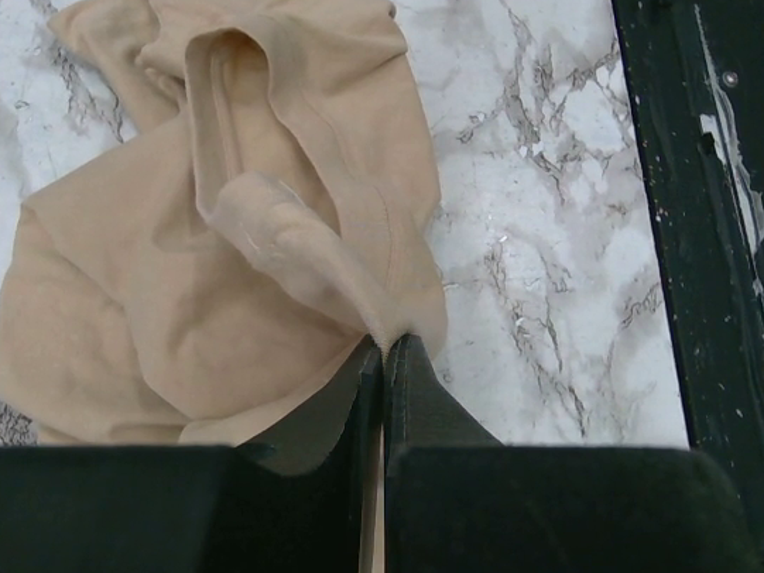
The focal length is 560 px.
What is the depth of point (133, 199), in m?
0.294
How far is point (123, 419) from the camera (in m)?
0.275
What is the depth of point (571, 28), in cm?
41.4
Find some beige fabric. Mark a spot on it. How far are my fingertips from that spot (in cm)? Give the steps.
Where the fingertips would meet: pixel (389, 348), depth ≈ 14.9 cm
Beige fabric: pixel (199, 275), depth ≈ 26.4 cm
Ahead = object depth - fingertip depth = 26.4 - 14.9 = 11.5 cm
Right of the fingertips ≈ -9.6 cm
Down from the fingertips ≈ -2.0 cm
Straight-line distance = √(ahead² + right² + down²) = √(11.5² + (-9.6)² + (-2.0)²) = 15.1 cm
